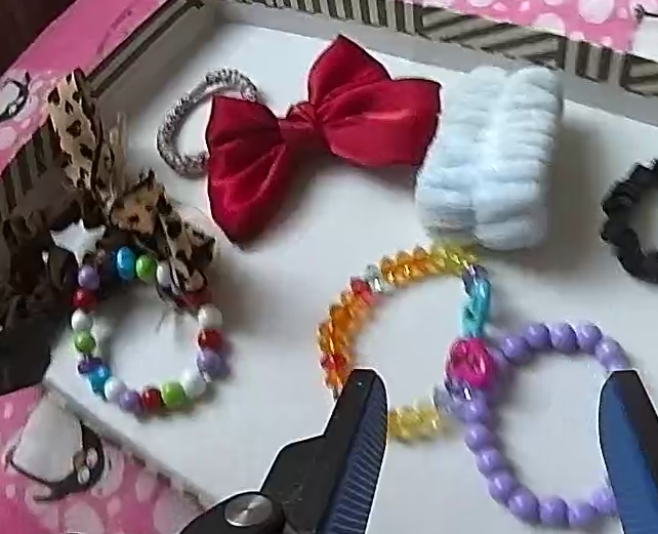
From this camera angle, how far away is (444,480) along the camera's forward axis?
0.649 feet

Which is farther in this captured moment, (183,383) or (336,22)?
(336,22)

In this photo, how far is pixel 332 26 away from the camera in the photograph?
31.7cm

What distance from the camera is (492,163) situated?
217 mm

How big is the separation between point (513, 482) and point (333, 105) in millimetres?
173

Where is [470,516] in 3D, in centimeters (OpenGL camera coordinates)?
(4.2, -8.1, -18.9)

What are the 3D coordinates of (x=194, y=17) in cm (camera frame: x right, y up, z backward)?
(-8.6, 14.4, -35.1)

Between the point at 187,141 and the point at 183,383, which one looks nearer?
the point at 183,383

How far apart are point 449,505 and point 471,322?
65mm

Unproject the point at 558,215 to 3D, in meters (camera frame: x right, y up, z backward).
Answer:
(0.091, 0.020, -0.239)

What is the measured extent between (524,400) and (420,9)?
0.603 feet

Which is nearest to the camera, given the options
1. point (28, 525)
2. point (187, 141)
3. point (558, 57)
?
point (28, 525)

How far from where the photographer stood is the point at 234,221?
26.3cm

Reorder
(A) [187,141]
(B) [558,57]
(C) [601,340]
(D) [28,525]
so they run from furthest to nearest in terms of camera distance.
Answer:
1. (A) [187,141]
2. (B) [558,57]
3. (D) [28,525]
4. (C) [601,340]

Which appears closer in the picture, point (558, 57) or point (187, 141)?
point (558, 57)

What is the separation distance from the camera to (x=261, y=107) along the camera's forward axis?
272mm

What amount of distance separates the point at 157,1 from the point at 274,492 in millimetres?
369

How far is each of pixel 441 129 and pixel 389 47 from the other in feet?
0.283

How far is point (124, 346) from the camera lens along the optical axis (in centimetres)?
25.4

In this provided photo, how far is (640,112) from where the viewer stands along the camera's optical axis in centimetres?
25.0

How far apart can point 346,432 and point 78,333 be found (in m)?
0.181

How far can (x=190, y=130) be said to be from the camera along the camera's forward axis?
0.313 m

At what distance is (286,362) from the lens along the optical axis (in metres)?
0.234
